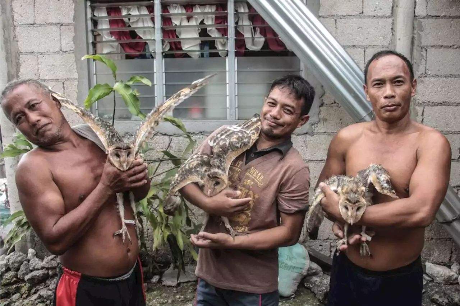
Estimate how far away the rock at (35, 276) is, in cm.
400.8
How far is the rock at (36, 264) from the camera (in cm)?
415.2
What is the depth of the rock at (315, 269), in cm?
384.6
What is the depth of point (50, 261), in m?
4.102
